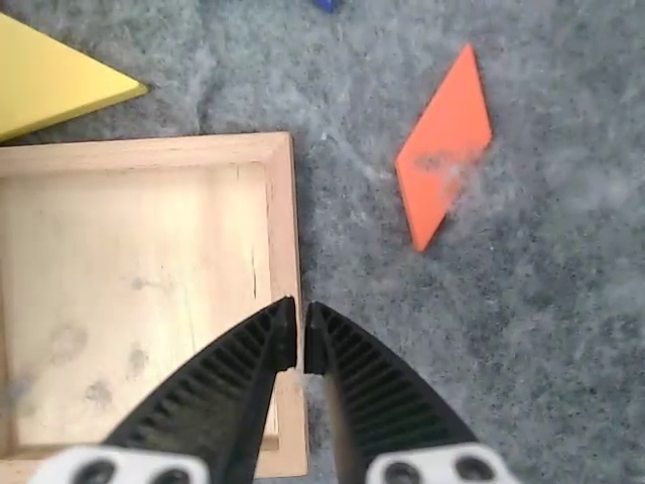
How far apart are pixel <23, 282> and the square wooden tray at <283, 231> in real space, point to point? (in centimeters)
~10 cm
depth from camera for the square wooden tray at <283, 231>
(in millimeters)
~164 mm
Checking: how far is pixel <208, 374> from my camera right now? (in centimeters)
~10 cm
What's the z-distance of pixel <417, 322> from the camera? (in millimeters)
~172 mm
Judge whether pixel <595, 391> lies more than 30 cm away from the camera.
No
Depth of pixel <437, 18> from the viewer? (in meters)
~0.17 m
